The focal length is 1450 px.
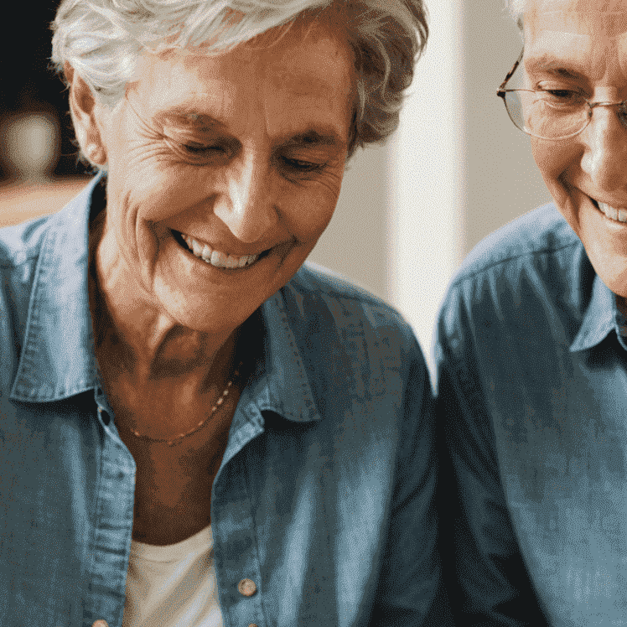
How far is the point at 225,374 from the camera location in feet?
4.78

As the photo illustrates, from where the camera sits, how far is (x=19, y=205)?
14.2 feet

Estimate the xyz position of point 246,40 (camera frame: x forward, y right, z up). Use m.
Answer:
(1.23, -0.06, 0.23)

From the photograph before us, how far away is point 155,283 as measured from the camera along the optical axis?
1.35 meters

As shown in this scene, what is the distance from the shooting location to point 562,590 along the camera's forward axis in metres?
1.37

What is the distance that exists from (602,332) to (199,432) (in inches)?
15.9

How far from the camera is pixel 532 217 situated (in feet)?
5.01

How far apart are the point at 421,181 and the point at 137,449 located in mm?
3026

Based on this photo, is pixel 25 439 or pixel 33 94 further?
pixel 33 94

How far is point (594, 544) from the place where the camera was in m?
1.36

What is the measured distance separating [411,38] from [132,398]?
437 millimetres

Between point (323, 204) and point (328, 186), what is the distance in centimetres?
2

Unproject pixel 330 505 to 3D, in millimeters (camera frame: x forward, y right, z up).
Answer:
(1375, 16, -183)

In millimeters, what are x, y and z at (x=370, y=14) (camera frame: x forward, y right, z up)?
(1321, 51, 270)

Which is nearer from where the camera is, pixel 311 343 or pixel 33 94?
pixel 311 343

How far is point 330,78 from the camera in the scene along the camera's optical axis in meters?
1.28

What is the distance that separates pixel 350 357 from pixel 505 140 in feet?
9.62

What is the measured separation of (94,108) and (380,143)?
0.28 metres

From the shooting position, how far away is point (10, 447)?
1317 mm

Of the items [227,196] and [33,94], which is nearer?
[227,196]

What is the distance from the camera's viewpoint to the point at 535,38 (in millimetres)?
1285
